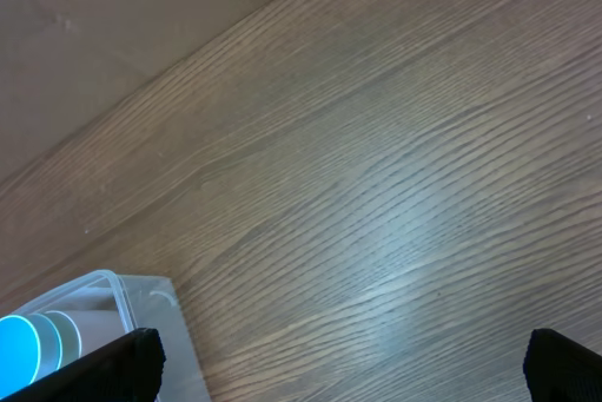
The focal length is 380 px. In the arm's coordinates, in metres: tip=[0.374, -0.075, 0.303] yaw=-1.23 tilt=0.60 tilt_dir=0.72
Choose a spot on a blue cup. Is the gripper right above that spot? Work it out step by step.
Blue cup: pixel (20, 346)
Where the gripper would land: (412, 281)
Error right in the image ≈ -0.362 m
Error up in the image ≈ -0.064 m
Image right, in the arm's axes = (cos(yaw), sin(yaw)) = (cos(-1.23), sin(-1.23)) = (0.334, -0.942)
Image up, in the arm's axes = (-sin(yaw), cos(yaw)) = (0.942, 0.334)
Move = error right × image right + error up × image up = -0.362 × (0.334, -0.942) + (-0.064) × (0.942, 0.334) = (-0.181, 0.320) m
Goal = tip + move = (0.374, -0.075) + (-0.181, 0.320) = (0.193, 0.245) m
Distance to move = √((-0.181)² + 0.320²) = 0.368 m
Lined up (within 0.02 m)? 0.368 ≥ 0.02, so no
